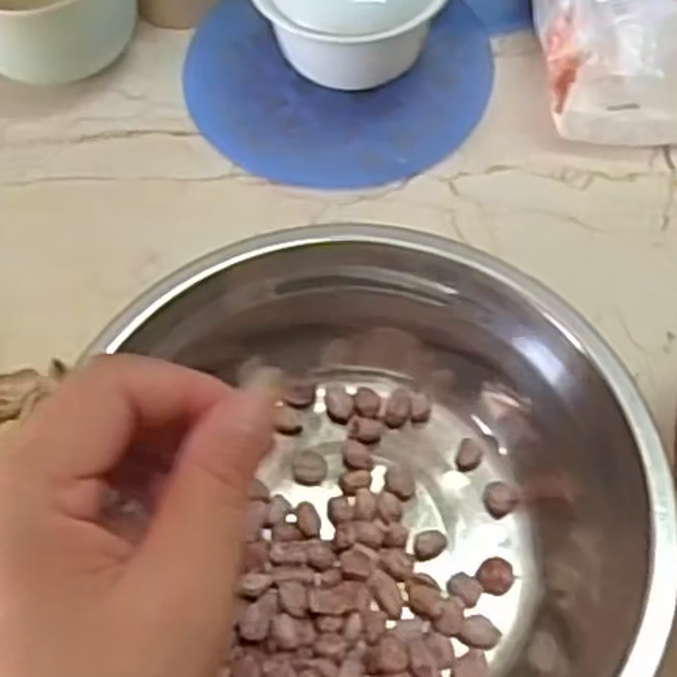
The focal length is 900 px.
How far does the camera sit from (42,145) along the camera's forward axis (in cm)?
43.3

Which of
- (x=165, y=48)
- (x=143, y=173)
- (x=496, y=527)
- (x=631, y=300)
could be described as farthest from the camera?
(x=165, y=48)

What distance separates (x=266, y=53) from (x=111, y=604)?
33.2 centimetres

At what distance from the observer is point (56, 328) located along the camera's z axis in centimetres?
38.5

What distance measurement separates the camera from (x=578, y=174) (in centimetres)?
41.9

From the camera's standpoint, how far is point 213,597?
0.665 ft

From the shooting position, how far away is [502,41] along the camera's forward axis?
0.468 meters

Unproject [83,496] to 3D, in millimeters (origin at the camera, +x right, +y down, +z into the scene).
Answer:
(-56, 35, 203)

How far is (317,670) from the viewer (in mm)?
302

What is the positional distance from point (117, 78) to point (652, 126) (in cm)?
26.6

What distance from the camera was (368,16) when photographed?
15.56 inches

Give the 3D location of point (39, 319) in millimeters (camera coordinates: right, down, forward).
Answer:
(-128, -9, 388)

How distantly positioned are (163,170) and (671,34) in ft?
0.777

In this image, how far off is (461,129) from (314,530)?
209 millimetres

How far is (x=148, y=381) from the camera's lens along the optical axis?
21.8 centimetres

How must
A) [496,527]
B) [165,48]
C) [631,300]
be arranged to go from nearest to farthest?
[496,527] < [631,300] < [165,48]

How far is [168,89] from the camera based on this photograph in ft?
1.478

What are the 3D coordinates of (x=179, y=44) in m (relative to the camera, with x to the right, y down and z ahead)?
(-0.085, -0.156, 0.469)

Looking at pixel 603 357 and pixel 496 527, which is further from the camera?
pixel 496 527

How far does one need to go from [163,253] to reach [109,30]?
0.399ft

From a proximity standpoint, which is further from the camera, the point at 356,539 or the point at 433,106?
the point at 433,106

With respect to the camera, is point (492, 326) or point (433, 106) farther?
point (433, 106)

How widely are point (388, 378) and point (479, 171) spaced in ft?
0.386
